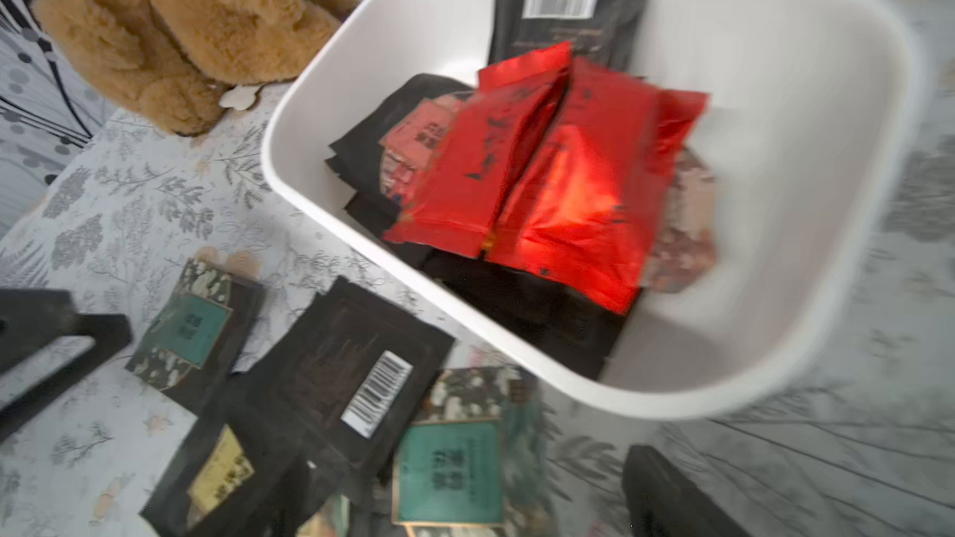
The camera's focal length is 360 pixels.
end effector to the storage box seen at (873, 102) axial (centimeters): 6
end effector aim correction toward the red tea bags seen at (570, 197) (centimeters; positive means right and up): (4, 5)
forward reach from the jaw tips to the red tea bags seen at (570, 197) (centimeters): 6
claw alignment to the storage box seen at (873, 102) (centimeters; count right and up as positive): (12, 8)
